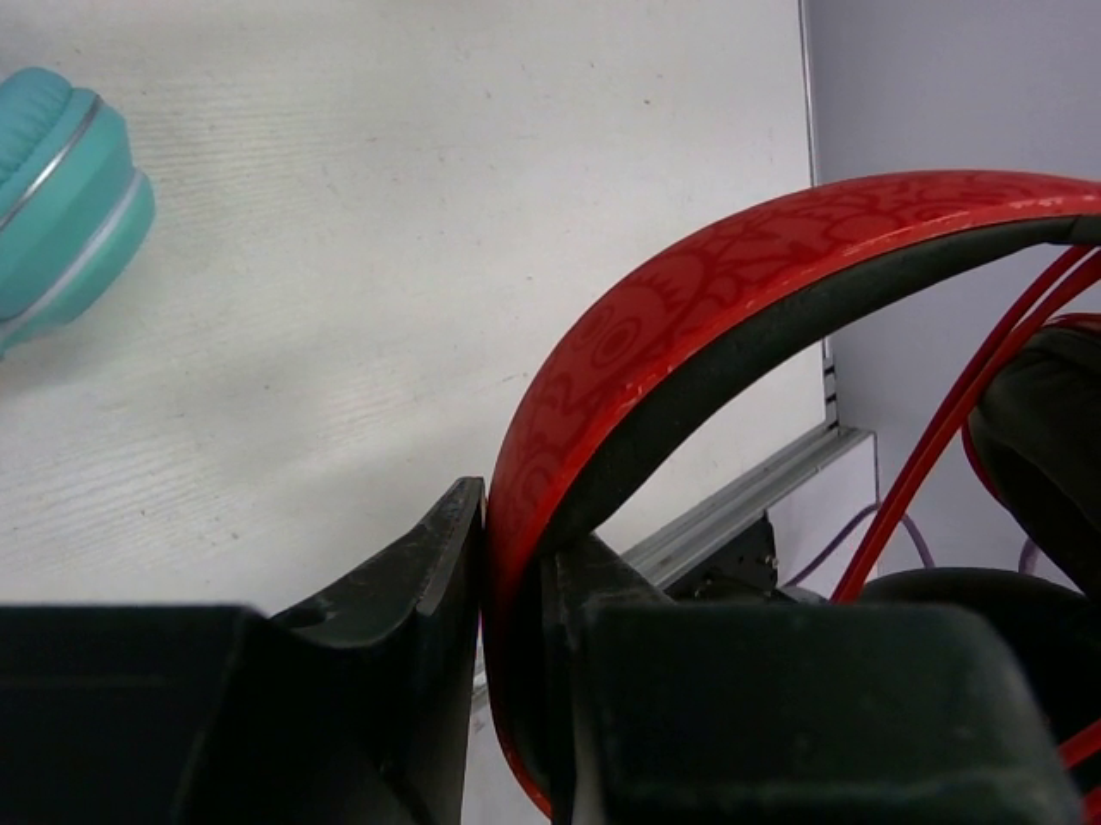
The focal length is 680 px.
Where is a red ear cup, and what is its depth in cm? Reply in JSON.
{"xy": [1034, 425], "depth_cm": 13.1}
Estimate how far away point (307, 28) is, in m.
0.306
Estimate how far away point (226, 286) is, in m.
0.301
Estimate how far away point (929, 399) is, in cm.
63.7
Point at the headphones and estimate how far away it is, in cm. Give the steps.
Position in the image: (74, 196)
Opposite edges: (77, 88), (77, 317)
Apparent size = 317 - 88 = 229 px
True size ≈ 7.1 cm
Distance from the camera = focal length * true size / apparent size = 680 * 7.1 / 229 = 21.1 cm
